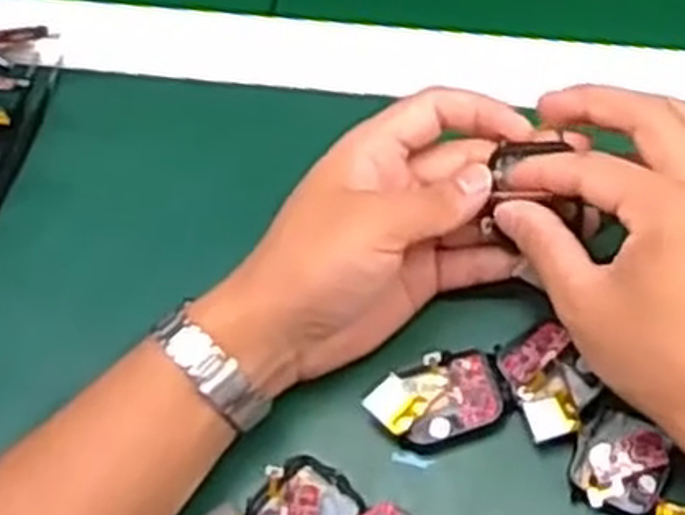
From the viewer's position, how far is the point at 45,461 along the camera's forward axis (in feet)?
1.367

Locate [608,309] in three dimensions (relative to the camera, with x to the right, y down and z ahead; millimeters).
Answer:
(96, 18, 395)

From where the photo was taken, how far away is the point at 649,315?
385 millimetres

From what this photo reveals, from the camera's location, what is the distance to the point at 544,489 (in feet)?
1.454

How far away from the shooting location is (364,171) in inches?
17.50

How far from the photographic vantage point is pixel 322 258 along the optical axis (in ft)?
1.364

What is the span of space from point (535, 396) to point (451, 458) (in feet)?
0.143

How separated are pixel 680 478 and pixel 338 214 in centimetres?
17.3

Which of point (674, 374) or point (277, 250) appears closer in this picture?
point (674, 374)

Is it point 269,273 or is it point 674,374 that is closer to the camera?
point 674,374

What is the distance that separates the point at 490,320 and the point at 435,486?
0.074 meters

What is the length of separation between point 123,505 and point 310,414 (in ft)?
0.285

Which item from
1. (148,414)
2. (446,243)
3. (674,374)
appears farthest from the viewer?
(446,243)

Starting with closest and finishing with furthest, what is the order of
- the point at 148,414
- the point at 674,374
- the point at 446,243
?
the point at 674,374, the point at 148,414, the point at 446,243

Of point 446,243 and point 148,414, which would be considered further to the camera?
point 446,243

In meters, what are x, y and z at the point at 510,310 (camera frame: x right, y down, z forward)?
(0.072, 0.023, 0.472)

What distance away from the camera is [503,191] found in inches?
17.43

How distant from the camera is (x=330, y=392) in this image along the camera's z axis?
0.467m

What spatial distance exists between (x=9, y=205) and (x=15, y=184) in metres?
0.011

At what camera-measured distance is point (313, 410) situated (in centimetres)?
46.5

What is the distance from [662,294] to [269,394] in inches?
6.30

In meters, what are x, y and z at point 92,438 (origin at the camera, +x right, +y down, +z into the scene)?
(-0.091, 0.067, 0.419)

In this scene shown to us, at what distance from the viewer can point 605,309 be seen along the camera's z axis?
0.396 meters
